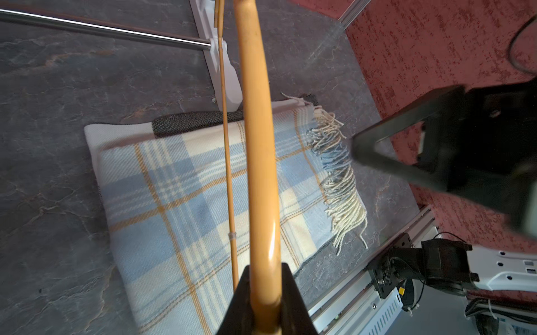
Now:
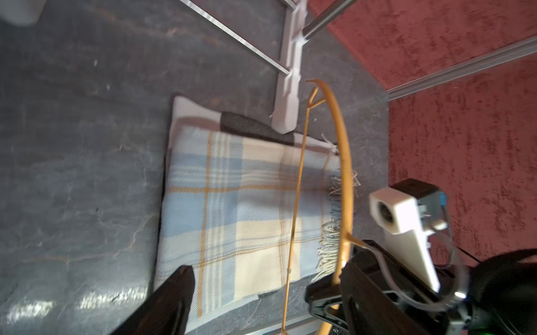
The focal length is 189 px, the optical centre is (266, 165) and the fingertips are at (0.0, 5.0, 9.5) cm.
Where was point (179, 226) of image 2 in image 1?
[143, 263]
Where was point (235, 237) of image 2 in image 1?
[221, 242]
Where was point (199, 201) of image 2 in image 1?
[157, 225]
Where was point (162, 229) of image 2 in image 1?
[122, 276]
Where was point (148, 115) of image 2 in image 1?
[62, 161]
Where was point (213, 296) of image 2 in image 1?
[220, 316]
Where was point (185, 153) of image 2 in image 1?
[115, 182]
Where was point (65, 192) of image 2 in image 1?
out of view
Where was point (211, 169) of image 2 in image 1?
[155, 185]
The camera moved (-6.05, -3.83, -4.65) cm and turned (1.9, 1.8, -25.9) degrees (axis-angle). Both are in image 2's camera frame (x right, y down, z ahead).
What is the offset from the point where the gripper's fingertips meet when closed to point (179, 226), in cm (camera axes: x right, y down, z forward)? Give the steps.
Match in image 1: (143, 263)
Lens distortion: small
Without the rotation = (143, 263) rotated by (-1.9, -1.8, 25.9) degrees = (100, 206)
Parallax in x = 100 − 179 = -79 px
Pixels from centre = 100 − 266 = -166 px
Depth = (focal length × move right − pixels from centre × move ahead) / parallax = (189 × (-6.05) − (-166) × (-4.65)) / (-79) = (-1143.45 − 771.9) / (-79) = -1915.35 / (-79) = 24.2 cm
Right of the camera ≈ -11.2 cm
Down from the camera ≈ 7.4 cm
Offset = (right, down, depth) − fingertips = (-11.2, 7.4, 24.2) − (0.0, 5.0, 9.5) = (-11.2, 2.4, 14.7) cm
Would closing now pinch that exact spot? no
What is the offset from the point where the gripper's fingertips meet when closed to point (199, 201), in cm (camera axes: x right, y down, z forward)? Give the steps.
Match in image 1: (157, 225)
Lens distortion: small
Without the rotation = (157, 225) rotated by (-1.9, -1.8, 25.9) degrees = (131, 176)
Parallax in x = 131 − 199 = -68 px
Pixels from centre = 131 − 266 = -135 px
Depth = (focal length × move right − pixels from centre × move ahead) / parallax = (189 × (-6.05) − (-135) × (-4.65)) / (-68) = (-1143.45 − 627.75) / (-68) = -1771.2 / (-68) = 26.0 cm
Right of the camera ≈ -9.2 cm
Down from the camera ≈ 4.6 cm
Offset = (right, down, depth) − fingertips = (-9.2, 4.6, 26.0) − (0.0, 5.0, 9.5) = (-9.2, -0.4, 16.5) cm
Would closing now pinch that exact spot? no
